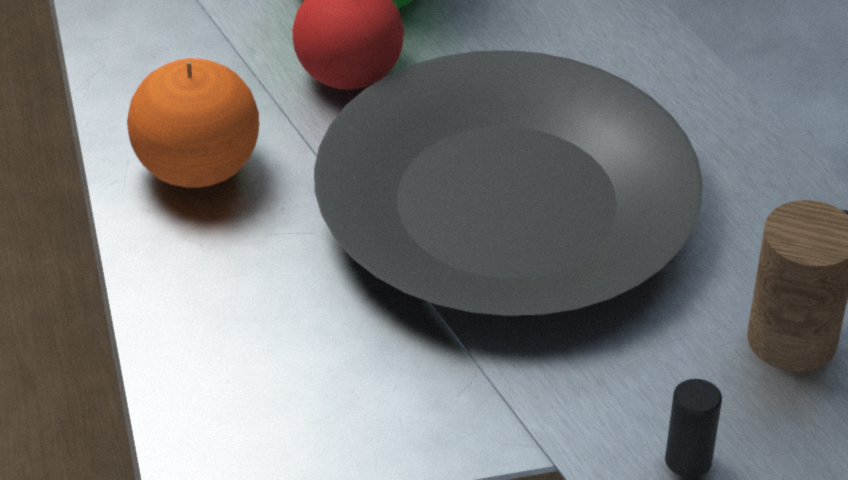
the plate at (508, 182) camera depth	4.2 feet
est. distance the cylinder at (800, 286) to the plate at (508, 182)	0.7 feet
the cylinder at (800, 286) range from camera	3.8 feet
